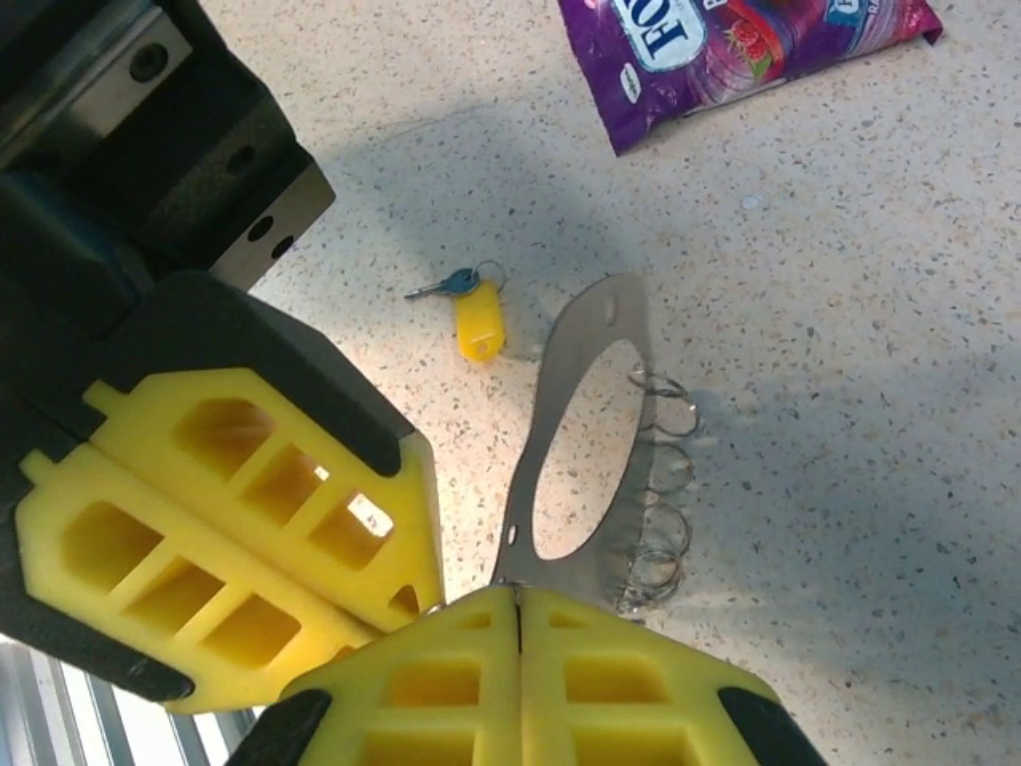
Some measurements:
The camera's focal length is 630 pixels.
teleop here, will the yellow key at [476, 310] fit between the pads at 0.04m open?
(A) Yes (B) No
A

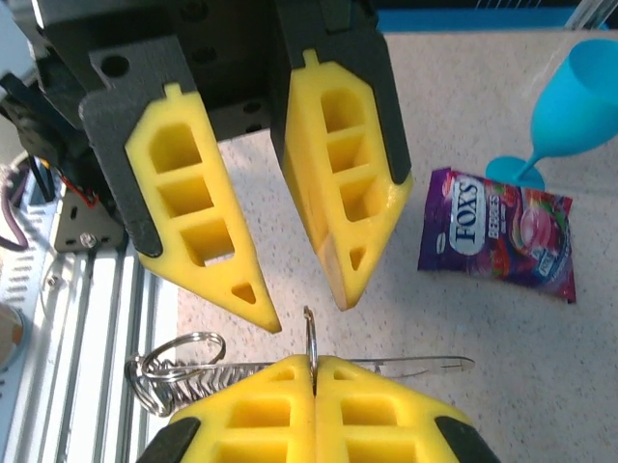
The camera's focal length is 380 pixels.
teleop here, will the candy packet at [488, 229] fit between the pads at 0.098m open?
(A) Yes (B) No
B

